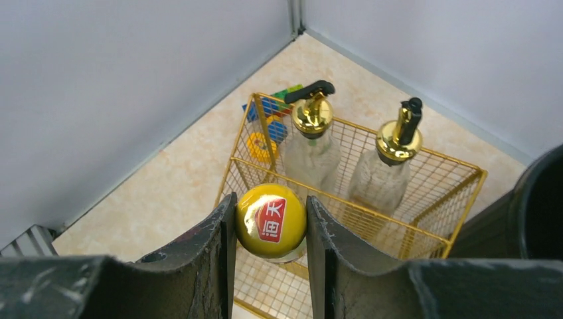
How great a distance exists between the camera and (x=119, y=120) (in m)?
0.54

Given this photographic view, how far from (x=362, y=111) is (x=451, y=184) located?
21.5 centimetres

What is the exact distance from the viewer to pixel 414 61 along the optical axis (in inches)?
22.29

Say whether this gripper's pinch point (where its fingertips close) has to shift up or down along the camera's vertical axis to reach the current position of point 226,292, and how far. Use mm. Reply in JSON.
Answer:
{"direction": "down", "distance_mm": 24}

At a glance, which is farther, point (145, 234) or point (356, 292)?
point (145, 234)

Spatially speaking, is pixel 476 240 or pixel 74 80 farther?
pixel 74 80

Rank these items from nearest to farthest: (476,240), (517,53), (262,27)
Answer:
(476,240), (517,53), (262,27)

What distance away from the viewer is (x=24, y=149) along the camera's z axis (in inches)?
17.75

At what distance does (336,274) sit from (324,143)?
0.710 feet

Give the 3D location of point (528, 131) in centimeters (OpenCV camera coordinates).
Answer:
(43.3, -5.2, 49.7)

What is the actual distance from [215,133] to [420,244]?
1.416 feet

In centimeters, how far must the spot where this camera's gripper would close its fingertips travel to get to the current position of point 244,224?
3.0

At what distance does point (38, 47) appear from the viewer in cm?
38.2

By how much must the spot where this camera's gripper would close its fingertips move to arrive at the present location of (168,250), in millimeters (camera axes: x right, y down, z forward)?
(-27, 4, -70)

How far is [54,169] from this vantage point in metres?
0.51

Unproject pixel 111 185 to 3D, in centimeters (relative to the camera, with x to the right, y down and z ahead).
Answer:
(-35.7, 5.1, 59.9)

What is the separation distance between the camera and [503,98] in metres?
0.49

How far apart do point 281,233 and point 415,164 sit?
475 mm

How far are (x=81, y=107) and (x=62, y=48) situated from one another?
0.10 m

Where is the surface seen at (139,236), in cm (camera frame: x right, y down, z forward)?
(-26.0, 13.7, 52.3)

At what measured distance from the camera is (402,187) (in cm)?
28.1

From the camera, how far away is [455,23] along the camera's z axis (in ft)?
1.50

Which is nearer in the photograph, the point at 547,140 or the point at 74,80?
the point at 74,80

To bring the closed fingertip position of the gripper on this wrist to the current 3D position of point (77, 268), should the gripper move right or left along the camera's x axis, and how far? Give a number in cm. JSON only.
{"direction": "left", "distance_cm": 2.0}

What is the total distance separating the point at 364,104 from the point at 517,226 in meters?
0.42

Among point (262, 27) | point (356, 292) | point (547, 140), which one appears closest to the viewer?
point (356, 292)

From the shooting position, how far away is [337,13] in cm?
61.9
